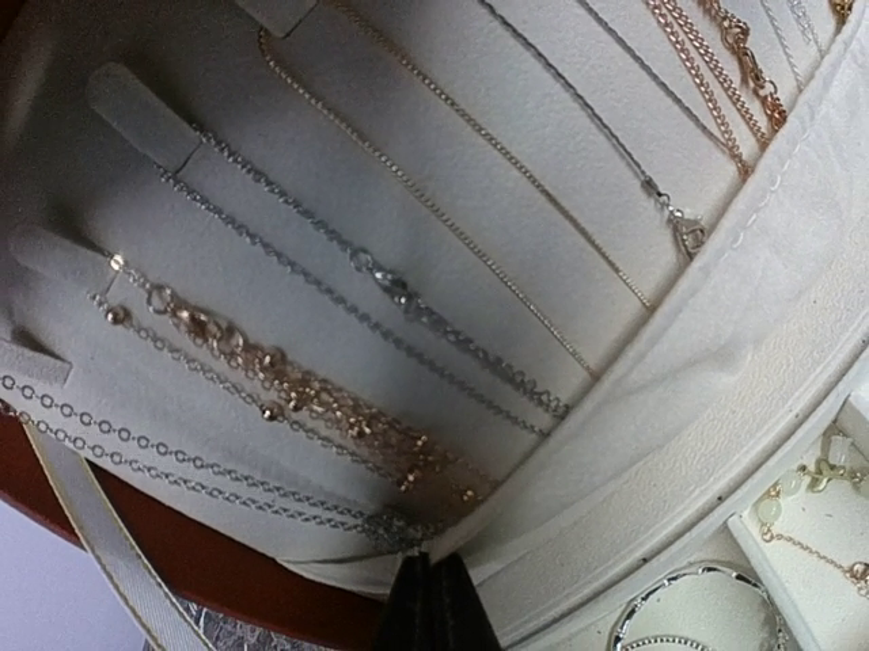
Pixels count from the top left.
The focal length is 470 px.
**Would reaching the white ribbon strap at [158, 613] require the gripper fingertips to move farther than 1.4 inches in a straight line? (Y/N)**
Y.

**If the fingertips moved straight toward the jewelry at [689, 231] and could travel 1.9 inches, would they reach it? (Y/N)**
N.

